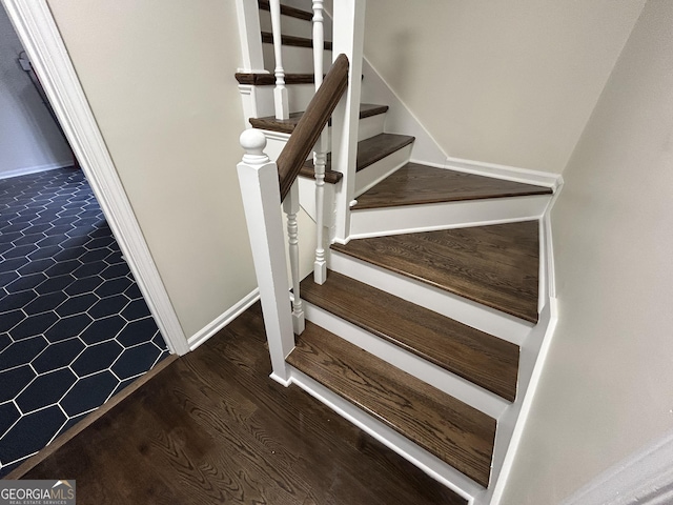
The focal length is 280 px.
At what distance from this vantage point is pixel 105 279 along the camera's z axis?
2.00 meters

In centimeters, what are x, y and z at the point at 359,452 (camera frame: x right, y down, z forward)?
(9, 78, 108)

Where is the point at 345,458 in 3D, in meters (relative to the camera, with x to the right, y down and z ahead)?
(0.03, 0.79, 1.07)

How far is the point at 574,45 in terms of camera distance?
4.30ft

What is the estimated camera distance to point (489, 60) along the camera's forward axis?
1.50 metres

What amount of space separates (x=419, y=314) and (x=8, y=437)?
1.77 metres

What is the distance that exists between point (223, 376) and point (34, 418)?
2.58 feet

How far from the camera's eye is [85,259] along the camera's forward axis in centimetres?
220

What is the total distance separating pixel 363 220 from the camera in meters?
1.33

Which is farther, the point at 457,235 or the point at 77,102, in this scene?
the point at 457,235

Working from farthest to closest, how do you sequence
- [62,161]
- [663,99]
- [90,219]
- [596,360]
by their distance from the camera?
[62,161] → [90,219] → [663,99] → [596,360]

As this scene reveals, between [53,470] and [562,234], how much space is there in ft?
6.97

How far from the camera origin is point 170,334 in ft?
4.52

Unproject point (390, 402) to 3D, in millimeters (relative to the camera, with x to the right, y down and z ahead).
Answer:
(204, 565, 1047)

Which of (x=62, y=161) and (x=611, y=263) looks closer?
(x=611, y=263)

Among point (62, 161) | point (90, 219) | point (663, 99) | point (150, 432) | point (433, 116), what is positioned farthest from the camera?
point (62, 161)

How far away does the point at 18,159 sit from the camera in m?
3.76

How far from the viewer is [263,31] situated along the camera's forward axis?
1.46m

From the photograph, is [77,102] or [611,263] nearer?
[611,263]

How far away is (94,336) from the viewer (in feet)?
5.14

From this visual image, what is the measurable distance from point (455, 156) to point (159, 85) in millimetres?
1621

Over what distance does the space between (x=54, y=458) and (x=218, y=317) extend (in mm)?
786

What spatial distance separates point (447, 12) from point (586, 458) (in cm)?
196
